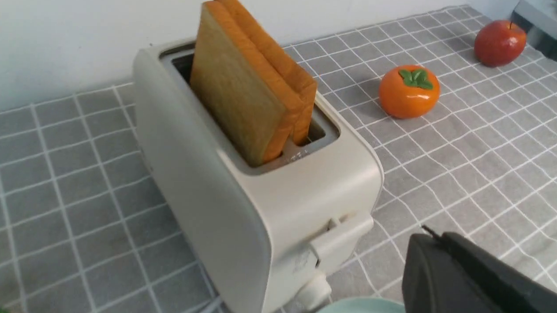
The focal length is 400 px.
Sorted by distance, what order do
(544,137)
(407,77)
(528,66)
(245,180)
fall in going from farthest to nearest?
(528,66) → (544,137) → (407,77) → (245,180)

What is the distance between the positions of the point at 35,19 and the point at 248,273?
372mm

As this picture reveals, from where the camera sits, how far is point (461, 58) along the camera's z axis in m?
0.763

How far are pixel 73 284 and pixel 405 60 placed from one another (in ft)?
2.018

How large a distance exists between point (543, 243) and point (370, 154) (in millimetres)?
341

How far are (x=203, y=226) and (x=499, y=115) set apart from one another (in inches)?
21.93

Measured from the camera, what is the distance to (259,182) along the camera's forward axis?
271 millimetres

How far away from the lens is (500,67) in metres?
0.774

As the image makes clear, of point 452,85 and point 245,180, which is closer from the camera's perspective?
point 245,180

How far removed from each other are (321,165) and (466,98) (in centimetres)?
48.2

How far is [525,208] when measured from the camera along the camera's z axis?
53.5 cm

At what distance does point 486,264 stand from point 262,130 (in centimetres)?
20.4

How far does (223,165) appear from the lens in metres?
0.272

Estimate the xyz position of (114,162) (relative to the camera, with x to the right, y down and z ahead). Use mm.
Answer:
(-179, 7, 437)

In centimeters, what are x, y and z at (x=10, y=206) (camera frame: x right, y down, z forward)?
(-26.0, 4.8, 38.9)

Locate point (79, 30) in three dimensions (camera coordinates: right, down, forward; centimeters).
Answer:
(-23.6, -14.9, 47.7)

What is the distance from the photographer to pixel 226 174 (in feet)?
0.882

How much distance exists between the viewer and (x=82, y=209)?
1.295ft

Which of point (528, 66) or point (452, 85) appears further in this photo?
point (528, 66)

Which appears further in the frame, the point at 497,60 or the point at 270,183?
the point at 497,60

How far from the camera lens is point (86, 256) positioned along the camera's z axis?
0.365 metres

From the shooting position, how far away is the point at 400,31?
2.561ft

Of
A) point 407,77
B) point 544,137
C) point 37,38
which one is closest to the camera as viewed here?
point 37,38
